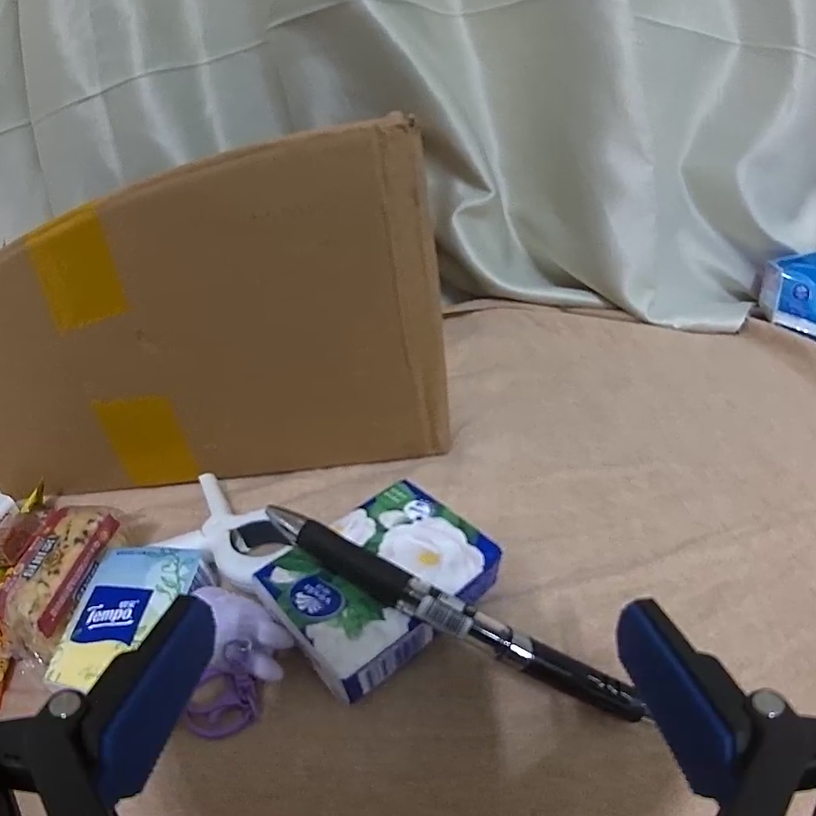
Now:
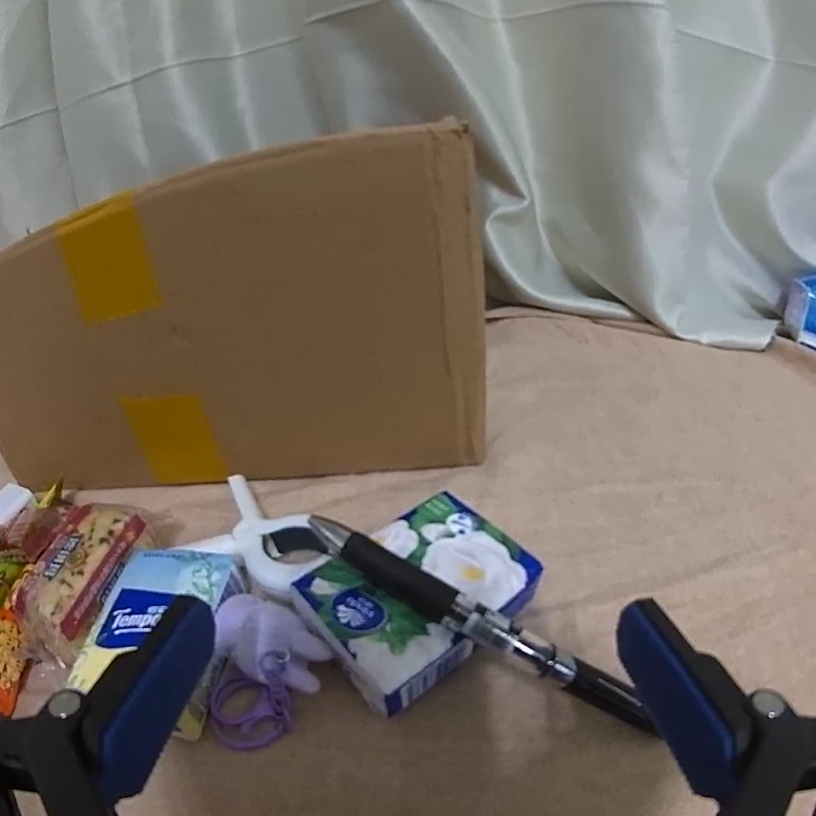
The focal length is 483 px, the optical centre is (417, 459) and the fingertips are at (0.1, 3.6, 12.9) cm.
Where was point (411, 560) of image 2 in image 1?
[368, 547]
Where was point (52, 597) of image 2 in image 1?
[30, 596]
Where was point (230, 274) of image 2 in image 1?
[191, 276]
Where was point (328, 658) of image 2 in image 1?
[290, 646]
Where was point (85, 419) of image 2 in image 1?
[61, 424]
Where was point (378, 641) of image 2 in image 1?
[335, 627]
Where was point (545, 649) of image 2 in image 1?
[501, 631]
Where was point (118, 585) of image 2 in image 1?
[92, 583]
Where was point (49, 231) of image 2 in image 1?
[21, 243]
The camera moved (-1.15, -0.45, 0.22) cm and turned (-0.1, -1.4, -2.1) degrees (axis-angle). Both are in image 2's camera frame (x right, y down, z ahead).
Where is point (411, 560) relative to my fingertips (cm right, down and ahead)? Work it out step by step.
Match in image 1: (368, 547)
Lens distortion: small
Corrected for the turn = (368, 547) rotated by (0.1, 1.4, 2.1) degrees = (377, 544)
Disparity in x = 377 − 411 = -34 px
Pixels from centre = 377 − 417 = -40 px
Depth = (focal length × move right − pixels from centre × move ahead) ÷ disparity = (483 × (-1.15) − (-40) × 0.22) ÷ (-34) = (-555.45 − (-8.8)) ÷ (-34) = -546.65 ÷ (-34) = 16.1 cm
Right of the camera = (x − centre x) × depth ÷ focal length = (411 − 417) × 16.1 ÷ 483 = -0.2 cm
Down from the camera = (y − centre y) × depth ÷ focal length = (560 − 459) × 16.1 ÷ 483 = 3.4 cm
From the fingertips = (right, down, depth) − fingertips = (-0.2, 3.4, 16.1) − (0.1, 3.6, 12.9) = (-0.3, -0.2, 3.2) cm
Between the fingers? no
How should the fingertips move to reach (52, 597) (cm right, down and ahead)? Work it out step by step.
Match in image 1: (30, 596)
Lens distortion: large, but it mostly cancels out here
Corrected for the turn = (30, 596) rotated by (0.1, 1.4, 2.1) degrees = (45, 579)
Disparity in y = 579 − 597 = -18 px
Pixels from centre = 579 − 459 = 120 px
Depth = (focal length × move down − pixels from centre × move ahead) ÷ disparity = (483 × (-0.45) − 120 × 0.22) ÷ (-18) = (-217.35 − 26.4) ÷ (-18) = -243.75 ÷ (-18) = 13.5 cm
Right of the camera ≈ -13.5 cm
Down from the camera ≈ 5.1 cm
From the fingertips = (right, down, depth) − fingertips = (-13.5, 5.1, 13.5) − (0.1, 3.6, 12.9) = (-13.6, 1.5, 0.6) cm
Between the fingers? no
